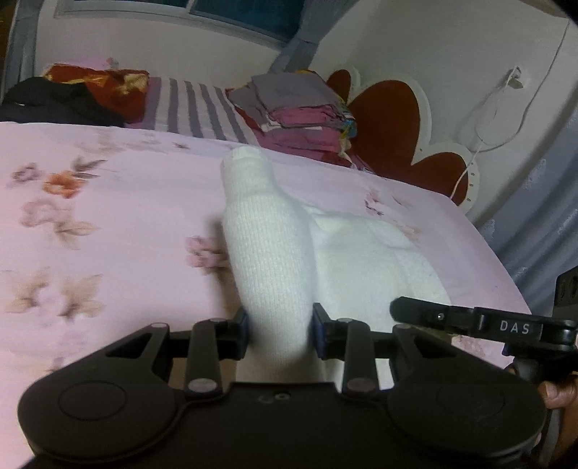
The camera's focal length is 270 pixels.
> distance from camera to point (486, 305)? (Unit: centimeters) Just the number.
51.2
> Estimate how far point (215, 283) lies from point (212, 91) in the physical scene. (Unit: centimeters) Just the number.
154.9
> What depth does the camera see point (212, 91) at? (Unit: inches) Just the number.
55.4
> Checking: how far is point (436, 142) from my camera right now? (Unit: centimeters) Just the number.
111.4
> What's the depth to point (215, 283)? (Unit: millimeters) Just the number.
256
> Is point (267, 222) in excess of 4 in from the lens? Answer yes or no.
yes
